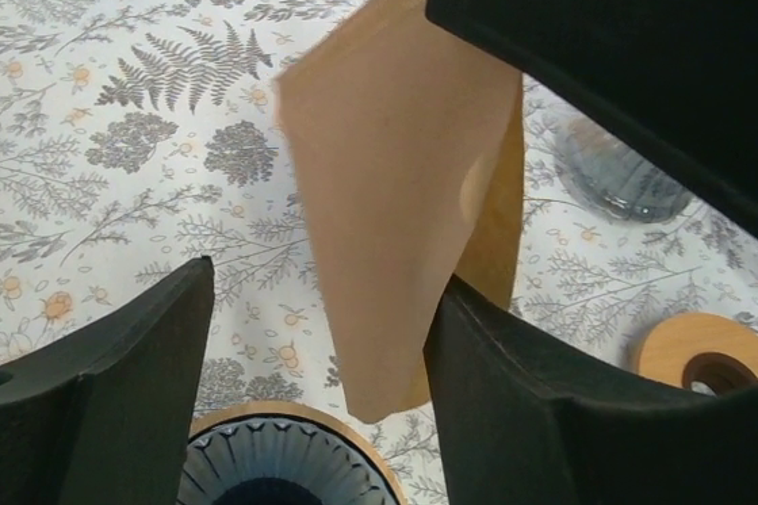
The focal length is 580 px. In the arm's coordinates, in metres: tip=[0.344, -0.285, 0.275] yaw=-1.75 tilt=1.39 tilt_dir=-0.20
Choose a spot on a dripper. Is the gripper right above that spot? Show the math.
Dripper: pixel (282, 471)
Where the gripper would land: (280, 428)
Error right in the image ≈ -0.003 m
Error up in the image ≈ -0.038 m
Image right, in the arm's axes = (cos(yaw), sin(yaw)) = (cos(-1.75), sin(-1.75)) = (-0.178, -0.984)
Image up, in the arm's axes = (-sin(yaw), cos(yaw)) = (0.984, -0.178)
Move = error right · image right + error up · image up = -0.003 · (-0.178, -0.984) + (-0.038) · (0.984, -0.178) = (-0.037, 0.010) m
New position = tip + move = (0.344, -0.285) + (-0.037, 0.010) = (0.307, -0.275) m
Distance to move = √((-0.037)² + 0.010²) = 0.038 m
Lined up (within 0.02 m)? 0.038 ≥ 0.02, so no
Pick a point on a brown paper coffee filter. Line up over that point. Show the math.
Brown paper coffee filter: pixel (399, 180)
Where the gripper would land: (280, 428)
Error right in the image ≈ 0.018 m
Error up in the image ≈ 0.014 m
Image right, in the arm's axes = (cos(yaw), sin(yaw)) = (cos(-1.75), sin(-1.75)) = (-0.178, -0.984)
Image up, in the arm's axes = (-sin(yaw), cos(yaw)) = (0.984, -0.178)
Move = error right · image right + error up · image up = 0.018 · (-0.178, -0.984) + 0.014 · (0.984, -0.178) = (0.011, -0.020) m
New position = tip + move = (0.344, -0.285) + (0.011, -0.020) = (0.355, -0.305) m
Distance to move = √(0.011² + (-0.020)²) = 0.023 m
Already lined up (within 0.02 m)? 0.023 ≥ 0.02, so no
